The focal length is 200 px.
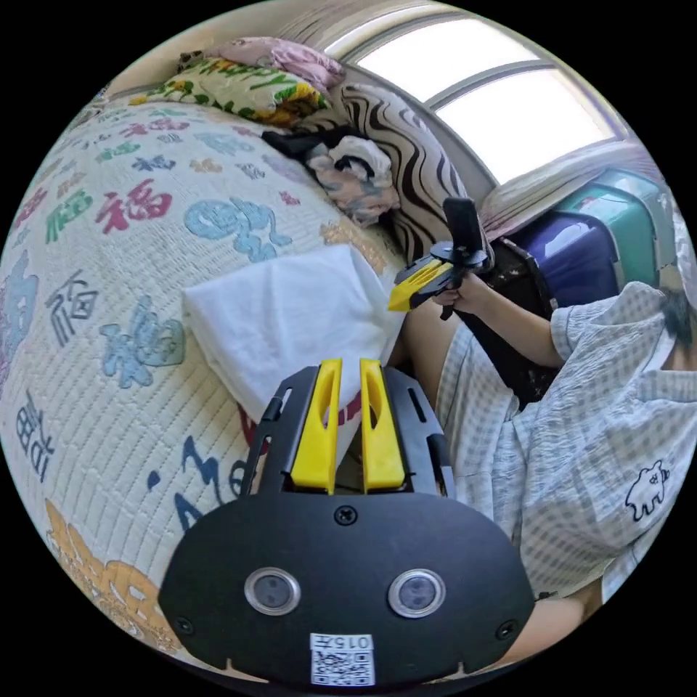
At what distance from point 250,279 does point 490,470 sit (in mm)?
383

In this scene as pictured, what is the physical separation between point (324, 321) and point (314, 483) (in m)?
0.20

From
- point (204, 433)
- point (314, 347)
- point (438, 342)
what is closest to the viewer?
point (204, 433)

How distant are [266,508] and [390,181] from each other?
653 mm

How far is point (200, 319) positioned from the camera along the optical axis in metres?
0.15

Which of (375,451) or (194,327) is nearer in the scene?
(375,451)

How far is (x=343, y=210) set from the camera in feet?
1.46

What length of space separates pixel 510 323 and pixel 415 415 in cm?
34.3

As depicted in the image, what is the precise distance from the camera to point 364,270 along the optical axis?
331 mm

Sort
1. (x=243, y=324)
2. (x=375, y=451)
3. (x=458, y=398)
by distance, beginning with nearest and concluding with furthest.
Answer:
(x=375, y=451)
(x=243, y=324)
(x=458, y=398)

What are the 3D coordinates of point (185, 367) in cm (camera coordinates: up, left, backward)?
(-1.0, 14.8, -14.4)

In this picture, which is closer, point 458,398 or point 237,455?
point 237,455

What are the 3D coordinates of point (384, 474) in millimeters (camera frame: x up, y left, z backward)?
(-40, -11, -62)

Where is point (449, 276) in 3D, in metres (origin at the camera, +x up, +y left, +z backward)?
(0.100, -0.121, -0.229)

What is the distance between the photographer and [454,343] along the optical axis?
40.0 cm

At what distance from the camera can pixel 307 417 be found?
0.270 feet

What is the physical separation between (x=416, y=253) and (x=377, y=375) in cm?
52.5

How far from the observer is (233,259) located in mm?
207

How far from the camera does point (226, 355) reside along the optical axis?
0.515 ft

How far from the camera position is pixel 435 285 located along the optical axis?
22.7 cm

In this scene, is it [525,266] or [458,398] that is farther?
[525,266]

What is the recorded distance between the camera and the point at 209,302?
0.513ft

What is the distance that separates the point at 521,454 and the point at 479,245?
306 millimetres
